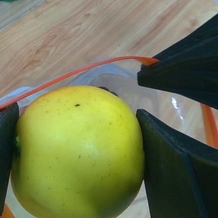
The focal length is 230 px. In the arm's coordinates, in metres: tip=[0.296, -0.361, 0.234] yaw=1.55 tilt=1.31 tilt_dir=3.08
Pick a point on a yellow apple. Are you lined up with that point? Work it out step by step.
Yellow apple: pixel (76, 152)
Where the gripper would land if lowered straight down: (78, 112)
Error right in the picture ≈ -0.005 m
Error up in the picture ≈ -0.031 m
Picture right, in the arm's axes = (cos(yaw), sin(yaw)) = (cos(1.55), sin(1.55)) = (0.021, 1.000)
Picture up, in the arm's axes = (-sin(yaw), cos(yaw)) = (-1.000, 0.021)
Move = error right × picture right + error up × picture up = -0.005 × (0.021, 1.000) + (-0.031) × (-1.000, 0.021) = (0.031, -0.006) m
Target = tip + move = (0.296, -0.361) + (0.031, -0.006) = (0.327, -0.367) m
Distance to move = √(0.031² + (-0.006)²) = 0.032 m
Lined up (within 0.02 m)? 0.032 ≥ 0.02, so no
